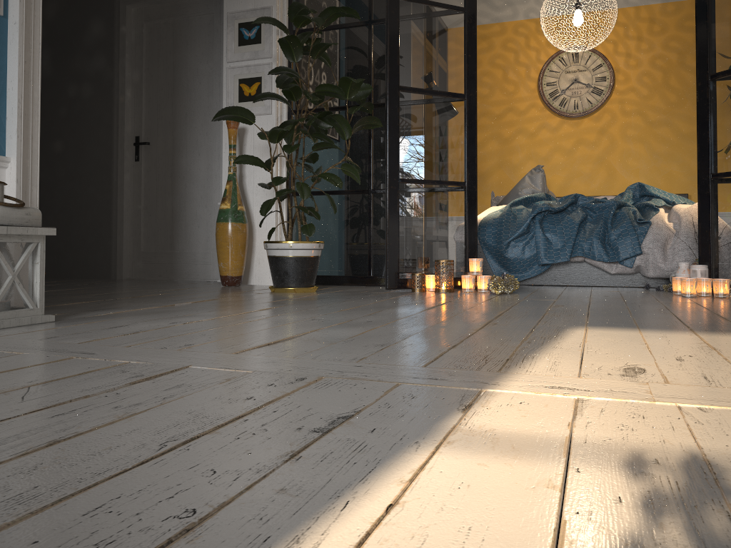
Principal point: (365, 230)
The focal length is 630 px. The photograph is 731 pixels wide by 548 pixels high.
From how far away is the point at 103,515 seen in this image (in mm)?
602

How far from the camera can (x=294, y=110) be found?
4.46m

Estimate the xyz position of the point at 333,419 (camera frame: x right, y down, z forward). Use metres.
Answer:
(-0.05, 0.28, 0.94)

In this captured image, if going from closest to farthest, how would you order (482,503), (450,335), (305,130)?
(482,503)
(450,335)
(305,130)

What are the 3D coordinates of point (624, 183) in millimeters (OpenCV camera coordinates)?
(2529, -468, 6174)

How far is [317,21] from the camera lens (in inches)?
143

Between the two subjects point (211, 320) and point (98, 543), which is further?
point (211, 320)

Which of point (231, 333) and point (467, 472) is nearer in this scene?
point (467, 472)

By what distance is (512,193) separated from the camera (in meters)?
5.65

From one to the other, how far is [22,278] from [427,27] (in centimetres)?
273

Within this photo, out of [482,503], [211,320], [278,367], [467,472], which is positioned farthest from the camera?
[211,320]

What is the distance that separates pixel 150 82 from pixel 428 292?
3.07m

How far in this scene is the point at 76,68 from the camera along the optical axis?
5.29 m

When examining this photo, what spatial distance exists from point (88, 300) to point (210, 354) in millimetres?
1837

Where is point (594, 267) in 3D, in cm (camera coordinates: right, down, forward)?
(153, 24, 422)

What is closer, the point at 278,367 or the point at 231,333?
the point at 278,367

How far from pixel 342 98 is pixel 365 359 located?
267cm

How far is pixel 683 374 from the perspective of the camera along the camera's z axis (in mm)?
1283

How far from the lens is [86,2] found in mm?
5265

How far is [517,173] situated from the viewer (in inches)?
257

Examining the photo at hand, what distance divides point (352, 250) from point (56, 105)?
2997 mm

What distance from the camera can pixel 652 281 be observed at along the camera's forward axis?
410 centimetres

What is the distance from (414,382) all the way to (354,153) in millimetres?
3220
